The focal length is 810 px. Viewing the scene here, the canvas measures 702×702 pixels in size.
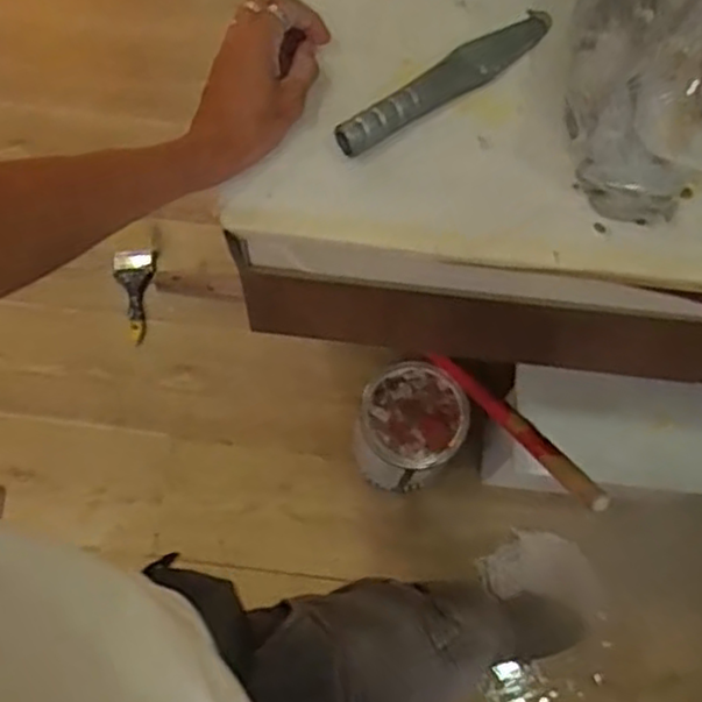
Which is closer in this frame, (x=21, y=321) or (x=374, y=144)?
(x=374, y=144)

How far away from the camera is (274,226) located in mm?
593

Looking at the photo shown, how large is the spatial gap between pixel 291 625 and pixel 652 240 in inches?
14.77

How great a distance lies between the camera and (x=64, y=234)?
0.47m

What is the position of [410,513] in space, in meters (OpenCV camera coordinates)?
(0.099, 0.272, 1.338)

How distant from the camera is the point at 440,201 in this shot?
0.61 m

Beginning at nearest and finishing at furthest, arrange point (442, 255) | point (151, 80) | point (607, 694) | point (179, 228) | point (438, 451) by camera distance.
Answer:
point (442, 255)
point (438, 451)
point (607, 694)
point (179, 228)
point (151, 80)

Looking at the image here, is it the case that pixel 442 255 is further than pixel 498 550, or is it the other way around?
pixel 498 550

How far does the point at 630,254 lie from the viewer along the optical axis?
23.44 inches

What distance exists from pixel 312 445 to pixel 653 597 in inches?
27.80

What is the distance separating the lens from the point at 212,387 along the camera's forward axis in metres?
1.40

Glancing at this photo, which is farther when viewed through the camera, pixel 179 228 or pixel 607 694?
pixel 179 228

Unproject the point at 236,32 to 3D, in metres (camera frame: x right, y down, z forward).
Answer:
(-0.082, -0.227, 0.586)

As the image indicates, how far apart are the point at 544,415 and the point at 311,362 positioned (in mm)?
473

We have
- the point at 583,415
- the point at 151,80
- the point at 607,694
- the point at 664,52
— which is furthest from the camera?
the point at 151,80

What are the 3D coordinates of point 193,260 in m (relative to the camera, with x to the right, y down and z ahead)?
(-0.297, -0.171, 1.527)

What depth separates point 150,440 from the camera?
4.463 ft

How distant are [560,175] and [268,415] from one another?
0.84 metres

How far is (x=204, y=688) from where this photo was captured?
1.295 feet

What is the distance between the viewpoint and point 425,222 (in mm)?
605

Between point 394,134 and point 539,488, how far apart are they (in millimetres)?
901

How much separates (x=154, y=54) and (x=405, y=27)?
1223mm

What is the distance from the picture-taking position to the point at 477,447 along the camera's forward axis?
1383mm
